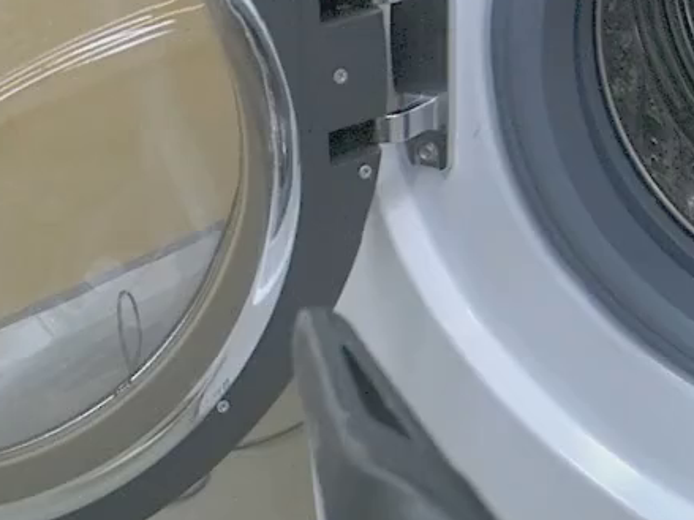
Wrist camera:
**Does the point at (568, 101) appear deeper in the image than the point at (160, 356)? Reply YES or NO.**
YES

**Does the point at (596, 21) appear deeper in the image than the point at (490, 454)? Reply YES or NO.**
NO

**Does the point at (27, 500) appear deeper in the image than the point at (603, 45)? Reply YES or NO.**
NO

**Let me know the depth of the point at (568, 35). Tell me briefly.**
About 43.1 cm from the camera.

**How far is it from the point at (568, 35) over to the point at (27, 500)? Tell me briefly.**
Best guess: 34.5 cm.

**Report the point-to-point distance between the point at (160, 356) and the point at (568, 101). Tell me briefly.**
Somewhere around 25.0 cm.

